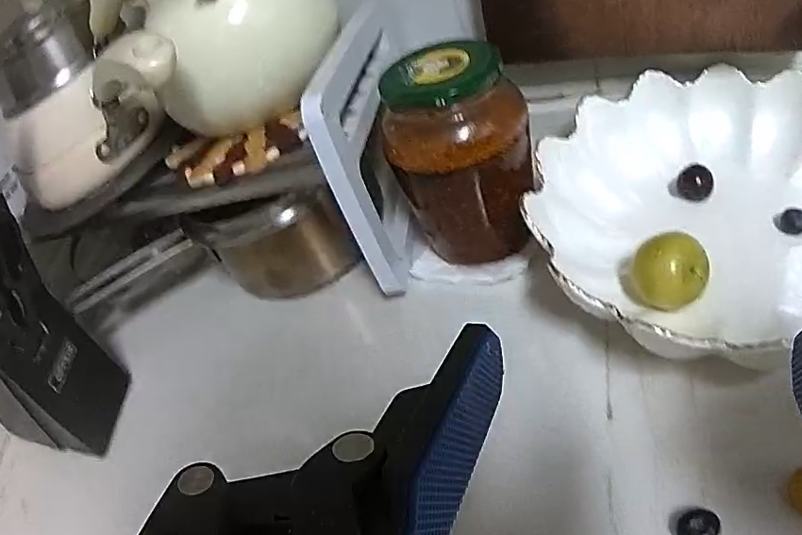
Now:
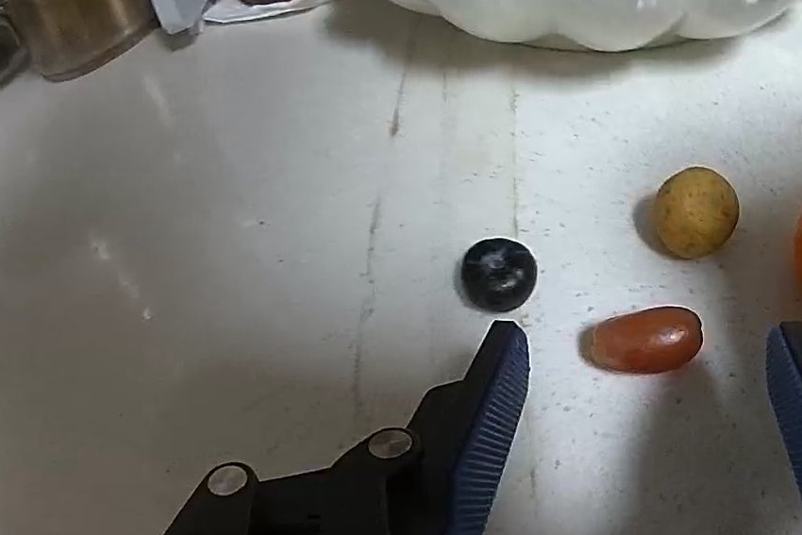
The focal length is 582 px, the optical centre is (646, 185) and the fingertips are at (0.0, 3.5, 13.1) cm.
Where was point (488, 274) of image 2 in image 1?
[693, 530]
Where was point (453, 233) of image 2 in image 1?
[664, 499]
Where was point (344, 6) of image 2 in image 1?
[541, 280]
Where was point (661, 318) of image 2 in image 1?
out of view
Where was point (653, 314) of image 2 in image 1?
out of view
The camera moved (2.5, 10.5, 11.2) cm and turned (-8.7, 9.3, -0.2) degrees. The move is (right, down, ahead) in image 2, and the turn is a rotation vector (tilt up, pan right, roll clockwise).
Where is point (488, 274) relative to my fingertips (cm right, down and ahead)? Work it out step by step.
Match in image 1: (693, 530)
Lens distortion: too large to triangulate
Depth ≈ 15.7 cm
Right of the camera ≈ -4.4 cm
Down from the camera ≈ 2.5 cm
From the fingertips = (right, down, depth) - fingertips = (-4.4, 2.5, 15.7) - (0.0, 3.5, 13.1) = (-4.4, -1.0, 2.6) cm
Between the fingers? no
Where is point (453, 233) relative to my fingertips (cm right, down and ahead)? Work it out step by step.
Match in image 1: (664, 499)
Lens distortion: too large to triangulate
Depth ≈ 18.1 cm
Right of the camera ≈ -6.3 cm
Down from the camera ≈ 1.6 cm
From the fingertips = (right, down, depth) - fingertips = (-6.3, 1.6, 18.1) - (0.0, 3.5, 13.1) = (-6.3, -1.9, 5.0) cm
Between the fingers? no
